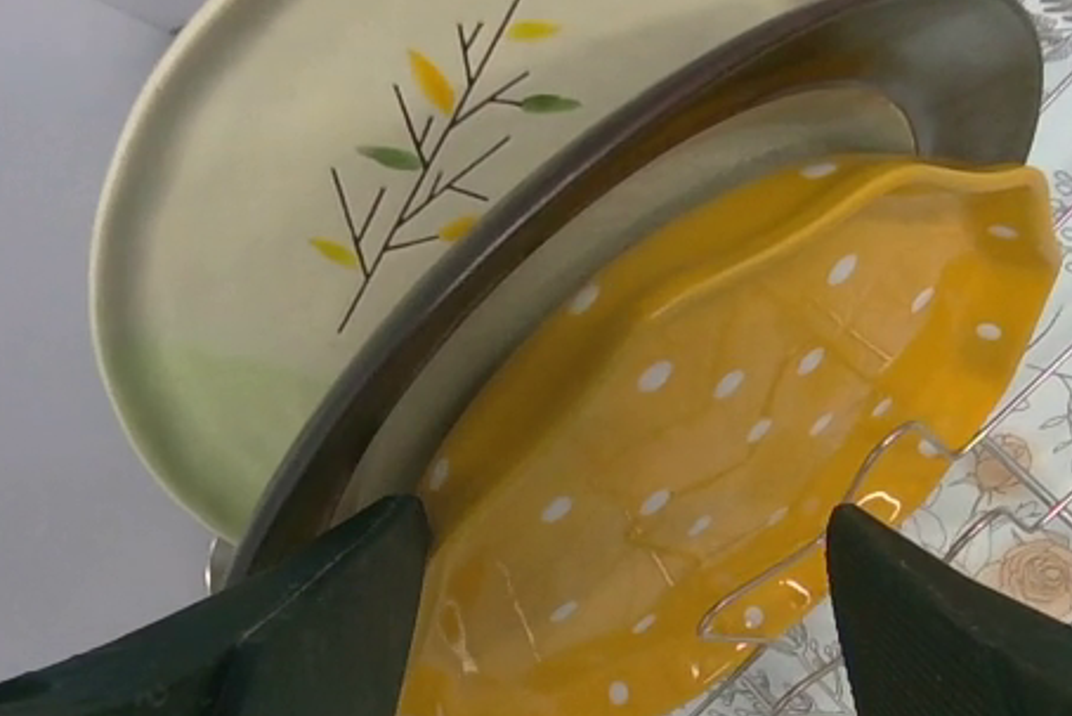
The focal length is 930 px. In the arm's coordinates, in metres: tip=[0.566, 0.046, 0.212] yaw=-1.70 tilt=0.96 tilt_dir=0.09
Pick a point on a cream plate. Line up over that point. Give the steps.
Cream plate: at (454, 17)
Spot straight below the gripper: (726, 495)
Offset right in the image: about -0.045 m
Offset up in the image: about 0.101 m
Image right, in the arm's axes = (cos(yaw), sin(yaw)) = (cos(-1.70), sin(-1.70)) = (-0.129, -0.992)
Image up, in the arm's axes = (-sin(yaw), cos(yaw)) = (0.992, -0.129)
Move = offset right * image right + offset up * image up = -0.045 * (-0.129, -0.992) + 0.101 * (0.992, -0.129) = (0.106, 0.032) m
Goal = tip + move = (0.566, 0.046) + (0.106, 0.032) = (0.672, 0.078) m
Length of the move = sqrt(0.106^2 + 0.032^2) = 0.111 m
Lined up before the move (within 0.02 m)? 0.111 >= 0.02, so no
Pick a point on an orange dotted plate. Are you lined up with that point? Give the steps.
Orange dotted plate: at (638, 480)
Spot straight below the gripper: (726, 495)
Offset right in the image: about -0.014 m
Offset up in the image: about 0.004 m
Image right, in the arm's axes = (cos(yaw), sin(yaw)) = (cos(-1.70), sin(-1.70)) = (-0.129, -0.992)
Image up, in the arm's axes = (-sin(yaw), cos(yaw)) = (0.992, -0.129)
Move = offset right * image right + offset up * image up = -0.014 * (-0.129, -0.992) + 0.004 * (0.992, -0.129) = (0.006, 0.013) m
Goal = tip + move = (0.566, 0.046) + (0.006, 0.013) = (0.572, 0.059) m
Length of the move = sqrt(0.006^2 + 0.013^2) = 0.014 m
Lined up (within 0.02 m)? 0.014 < 0.02, so yes
